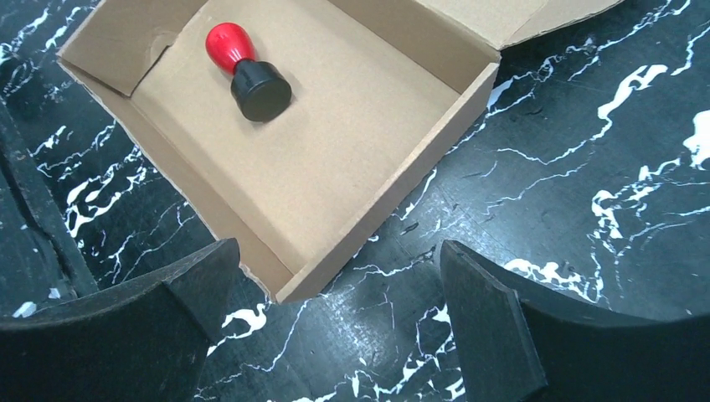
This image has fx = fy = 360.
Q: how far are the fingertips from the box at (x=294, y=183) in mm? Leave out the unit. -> 137
